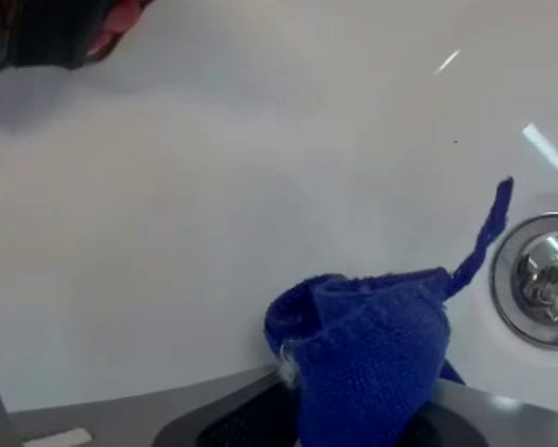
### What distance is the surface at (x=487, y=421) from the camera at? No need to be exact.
4 cm

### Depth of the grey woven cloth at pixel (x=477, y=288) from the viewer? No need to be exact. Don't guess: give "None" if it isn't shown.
None

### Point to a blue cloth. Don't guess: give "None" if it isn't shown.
(x=364, y=368)

